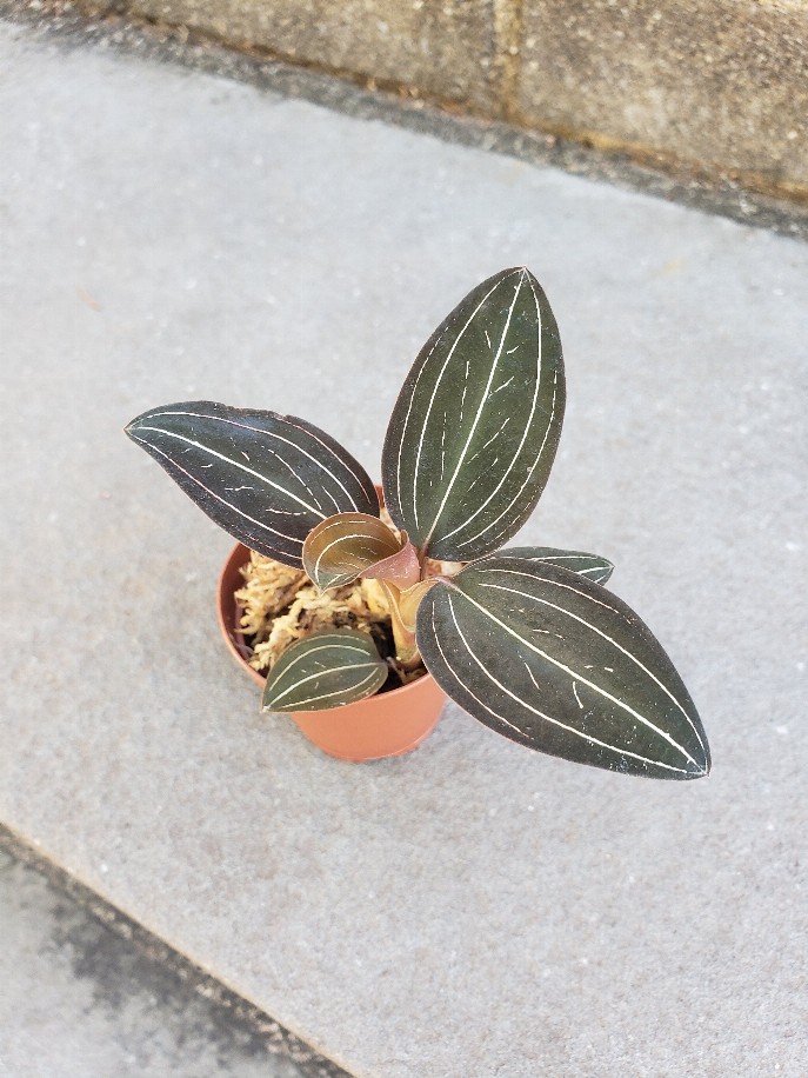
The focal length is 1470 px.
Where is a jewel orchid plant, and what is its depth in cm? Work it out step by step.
Pixel: (446, 546)
Edge pixels: (168, 405), (705, 772)
Span in the image = sqrt((705 - 168)**2 + (772 - 405)**2) = 650 px
Real span ~ 16.6 cm
Distance = focal length * real span / span in the image = 1470 * 16.6 / 650 = 37.5 cm
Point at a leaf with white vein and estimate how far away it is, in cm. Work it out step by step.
Pixel: (476, 421)
Edge pixels: (436, 558), (521, 268)
Span in the image = sqrt((521 - 436)**2 + (558 - 268)**2) = 302 px
Real span ~ 7.7 cm
Distance = focal length * real span / span in the image = 1470 * 7.7 / 302 = 37.5 cm
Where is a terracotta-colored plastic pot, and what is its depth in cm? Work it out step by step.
Pixel: (352, 719)
Edge pixels: (218, 604), (413, 747)
Span in the image = sqrt((413 - 218)**2 + (747 - 604)**2) = 242 px
Real span ~ 7.9 cm
Distance = focal length * real span / span in the image = 1470 * 7.9 / 242 = 48.0 cm
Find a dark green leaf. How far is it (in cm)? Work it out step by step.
Pixel: (561, 670)
Edge pixels: (429, 592), (709, 757)
Span in the image = sqrt((709 - 429)**2 + (757 - 592)**2) = 325 px
Real span ~ 8.0 cm
Distance = focal length * real span / span in the image = 1470 * 8.0 / 325 = 36.2 cm
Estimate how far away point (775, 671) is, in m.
0.532
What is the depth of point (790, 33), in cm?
61.2
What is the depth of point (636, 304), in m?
0.641
